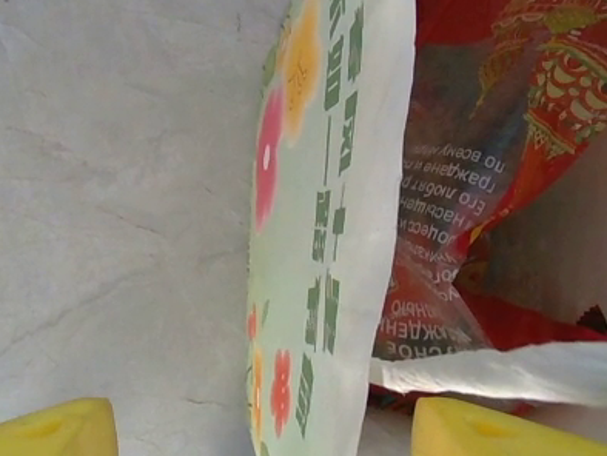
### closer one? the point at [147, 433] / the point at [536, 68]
The point at [536, 68].

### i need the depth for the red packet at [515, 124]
Roughly 21 cm.

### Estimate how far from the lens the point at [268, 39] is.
Roughly 38 cm.

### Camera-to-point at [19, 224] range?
Roughly 35 cm.

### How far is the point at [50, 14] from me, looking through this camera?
Roughly 36 cm.

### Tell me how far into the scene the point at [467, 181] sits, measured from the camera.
Roughly 22 cm.

